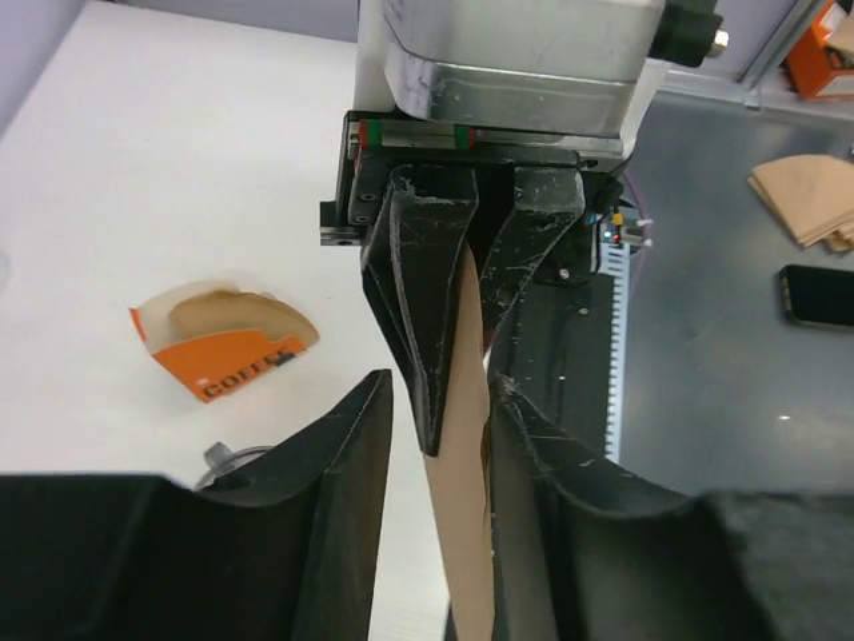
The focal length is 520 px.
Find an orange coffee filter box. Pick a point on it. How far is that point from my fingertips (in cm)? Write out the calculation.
Where the fingertips would meet: pixel (437, 388), depth ≈ 14.9 cm
Orange coffee filter box: pixel (218, 334), depth ≈ 49.0 cm
Forward = object depth − fingertip depth = 49.0 − 14.9 = 34.1 cm
Right of the fingertips ≈ -20.4 cm
Down from the fingertips ≈ -0.7 cm
Straight-line distance = √(forward² + right² + down²) = √(34.1² + (-20.4)² + (-0.7)²) = 39.7 cm
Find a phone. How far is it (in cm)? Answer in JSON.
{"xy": [817, 293], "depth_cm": 64.0}
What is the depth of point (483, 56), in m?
0.087
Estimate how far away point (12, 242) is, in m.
0.650
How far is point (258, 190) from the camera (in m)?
0.689
